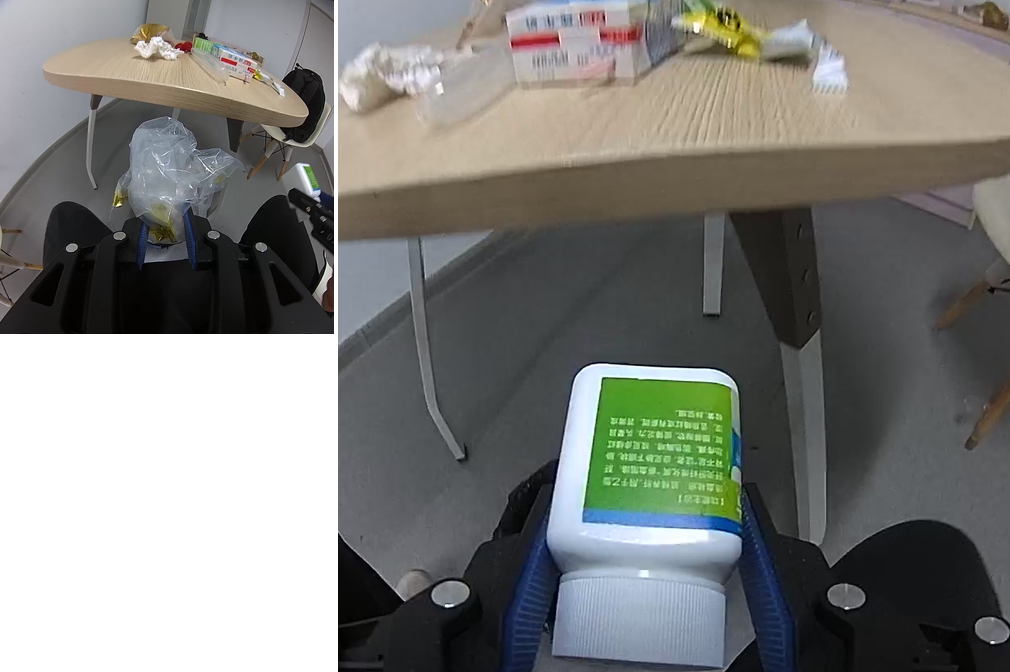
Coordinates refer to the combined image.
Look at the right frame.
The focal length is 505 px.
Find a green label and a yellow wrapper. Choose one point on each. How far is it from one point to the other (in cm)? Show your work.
Green label: at (654, 466), depth ≈ 9.8 cm
Yellow wrapper: at (723, 29), depth ≈ 23.1 cm
Difference across the image ≈ 21.6 cm
Depth difference = 23.1 - 9.8 = 13.3 cm
Distance = √(difference across the image² + depth difference²) = √(21.6² + 13.3²) = 25.4 cm
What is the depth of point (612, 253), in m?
1.404
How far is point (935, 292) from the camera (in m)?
1.237
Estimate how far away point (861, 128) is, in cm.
16.0
